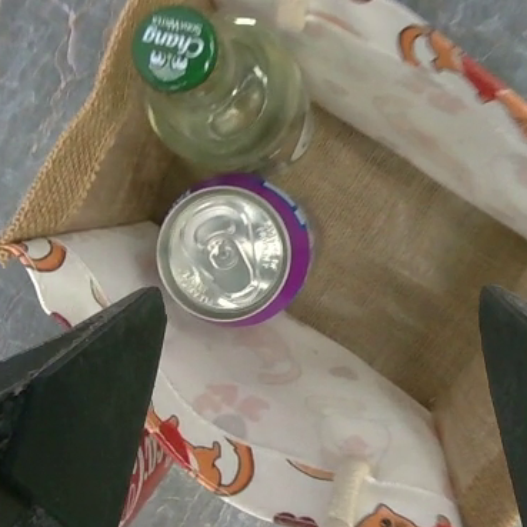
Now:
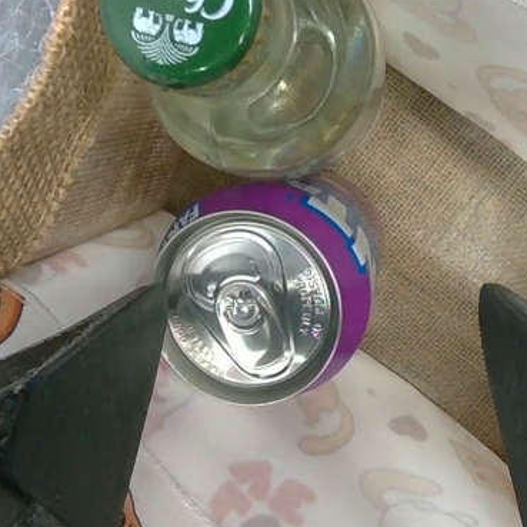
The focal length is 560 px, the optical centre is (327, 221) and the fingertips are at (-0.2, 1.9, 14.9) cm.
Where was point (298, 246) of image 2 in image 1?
[261, 210]
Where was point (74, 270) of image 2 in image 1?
[94, 241]
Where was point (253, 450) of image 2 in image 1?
[225, 376]
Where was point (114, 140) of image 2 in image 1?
[123, 148]
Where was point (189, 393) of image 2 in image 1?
[181, 328]
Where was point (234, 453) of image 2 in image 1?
[211, 375]
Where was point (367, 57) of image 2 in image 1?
[288, 89]
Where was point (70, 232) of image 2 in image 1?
[92, 213]
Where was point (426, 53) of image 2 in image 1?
[340, 92]
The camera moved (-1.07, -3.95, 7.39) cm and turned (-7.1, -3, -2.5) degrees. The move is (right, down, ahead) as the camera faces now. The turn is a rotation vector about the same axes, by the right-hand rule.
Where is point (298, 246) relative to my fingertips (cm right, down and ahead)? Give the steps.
Same point in image 1: (261, 210)
Lens distortion: small
With the camera's turn undone = (261, 210) rotated by (7.1, 3, 2.5) degrees = (292, 138)
Parallax in y = 138 − 246 = -108 px
Pixels from centre = 138 − 221 = -83 px
Depth = (focal length × move down − pixels from centre × move ahead) ÷ parallax = (560 × (-3.95) − (-83) × 7.39) ÷ (-108) = (-2212 − (-613.37)) ÷ (-108) = -1598.63 ÷ (-108) = 14.8 cm
Right of the camera = (x − centre x) × depth ÷ focal length = (298 − 327) × 14.8 ÷ 560 = -0.8 cm
Down from the camera = (y − centre y) × depth ÷ focal length = (246 − 221) × 14.8 ÷ 560 = 0.7 cm
Offset = (right, down, depth) − fingertips = (-0.8, 0.7, 14.8) − (-0.2, 1.9, 14.9) = (-0.6, -1.2, -0.1) cm
Between the fingers? maybe
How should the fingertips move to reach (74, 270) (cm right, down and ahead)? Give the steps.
Same point in image 1: (94, 241)
Lens distortion: small
With the camera's turn undone = (94, 241) rotated by (7.1, 3, 2.5) degrees = (128, 162)
Parallax in y = 162 − 270 = -108 px
Pixels from centre = 162 − 221 = -59 px
Depth = (focal length × move down − pixels from centre × move ahead) ÷ parallax = (560 × (-3.95) − (-59) × 7.39) ÷ (-108) = (-2212 − (-436.01)) ÷ (-108) = -1775.99 ÷ (-108) = 16.4 cm
Right of the camera = (x − centre x) × depth ÷ focal length = (74 − 327) × 16.4 ÷ 560 = -7.4 cm
Down from the camera = (y − centre y) × depth ÷ focal length = (270 − 221) × 16.4 ÷ 560 = 1.4 cm
Offset = (right, down, depth) − fingertips = (-7.4, 1.4, 16.4) − (-0.2, 1.9, 14.9) = (-7.2, -0.5, 1.5) cm
Between the fingers? no
